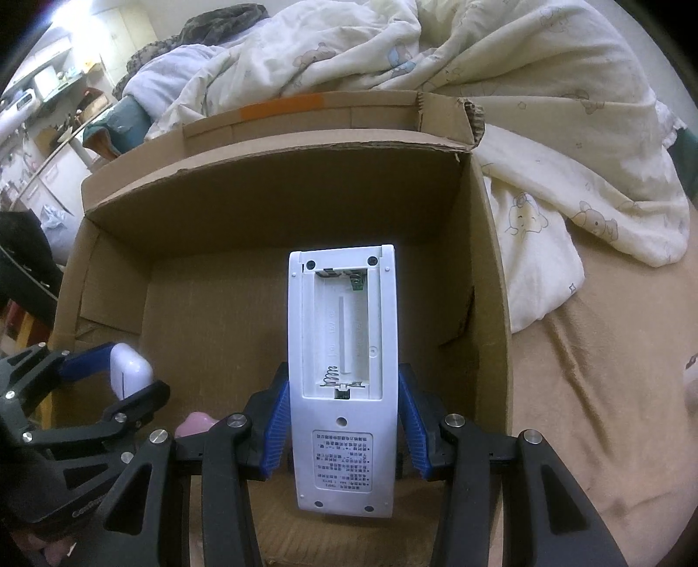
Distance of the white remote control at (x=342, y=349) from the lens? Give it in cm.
11.0 cm
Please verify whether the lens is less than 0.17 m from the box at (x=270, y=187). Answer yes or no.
yes
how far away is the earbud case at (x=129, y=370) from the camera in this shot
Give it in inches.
4.7 in
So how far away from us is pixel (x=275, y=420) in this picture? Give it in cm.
8.2 cm
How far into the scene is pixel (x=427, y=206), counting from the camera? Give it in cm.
14.9 cm
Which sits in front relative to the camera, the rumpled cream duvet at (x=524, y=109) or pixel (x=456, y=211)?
pixel (x=456, y=211)
